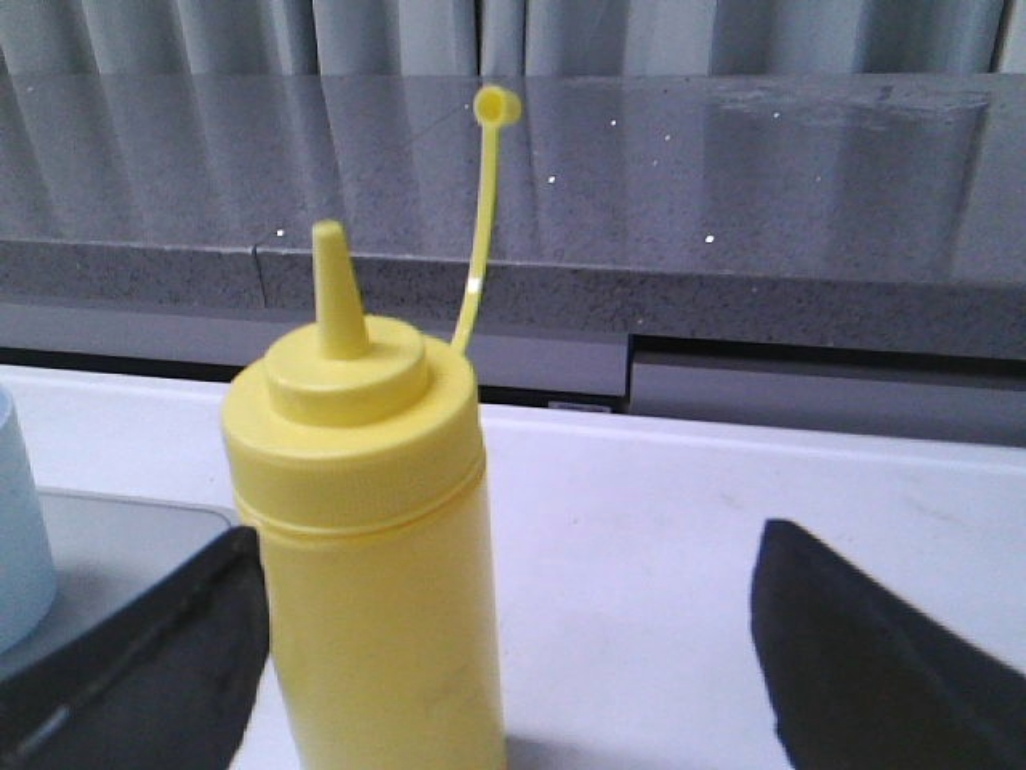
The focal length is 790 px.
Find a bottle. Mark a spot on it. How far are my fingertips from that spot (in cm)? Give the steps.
Where the fingertips would meet: at (528, 583), depth ≈ 11.7 cm
Bottle: at (355, 441), depth ≈ 16.8 cm
Ahead = object depth − fingertip depth = 16.8 − 11.7 = 5.1 cm
Right of the fingertips ≈ -3.6 cm
Down from the fingertips ≈ -1.6 cm
Total distance = √(ahead² + right² + down²) = √(5.1² + (-3.6)² + (-1.6)²) = 6.4 cm
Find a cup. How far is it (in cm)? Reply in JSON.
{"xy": [26, 562], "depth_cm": 28.0}
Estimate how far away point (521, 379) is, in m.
0.49
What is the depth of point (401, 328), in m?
0.20
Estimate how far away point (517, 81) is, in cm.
97.1
